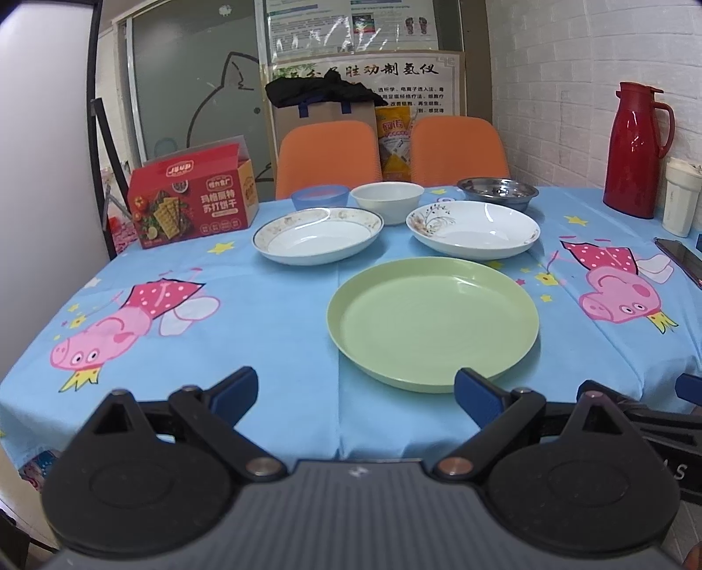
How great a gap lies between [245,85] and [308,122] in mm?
469

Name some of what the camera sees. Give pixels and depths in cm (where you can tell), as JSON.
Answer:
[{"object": "large green plate", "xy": [432, 319], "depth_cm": 28.0}, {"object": "flower-patterned white plate", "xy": [474, 228], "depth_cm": 44.9}, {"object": "white bowl", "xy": [388, 200]}, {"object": "blue bowl", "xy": [320, 196]}, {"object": "red cracker box", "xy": [192, 197], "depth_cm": 48.8}, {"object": "gold-rimmed white plate", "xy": [317, 234], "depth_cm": 46.3}]

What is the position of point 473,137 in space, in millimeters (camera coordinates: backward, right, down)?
(-1021, 391, -549)

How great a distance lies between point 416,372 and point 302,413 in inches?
3.37

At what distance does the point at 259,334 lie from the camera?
0.28 m

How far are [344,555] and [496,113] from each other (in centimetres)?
165.6

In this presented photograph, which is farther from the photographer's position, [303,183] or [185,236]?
[303,183]

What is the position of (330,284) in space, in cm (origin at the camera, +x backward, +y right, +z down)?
(-34.6, -3.4, -0.8)

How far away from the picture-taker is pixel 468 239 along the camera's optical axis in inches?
16.54

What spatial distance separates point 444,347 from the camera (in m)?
0.25

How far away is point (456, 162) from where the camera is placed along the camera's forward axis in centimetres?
103.8

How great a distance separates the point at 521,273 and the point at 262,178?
1.50 metres

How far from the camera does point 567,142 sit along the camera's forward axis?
2.682 ft

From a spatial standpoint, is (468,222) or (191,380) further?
(468,222)

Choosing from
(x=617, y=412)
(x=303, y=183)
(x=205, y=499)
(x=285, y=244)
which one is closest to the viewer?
(x=205, y=499)

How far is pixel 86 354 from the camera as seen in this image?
0.26 metres

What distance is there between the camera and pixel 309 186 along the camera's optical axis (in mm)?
1045

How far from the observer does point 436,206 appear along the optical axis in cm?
46.8
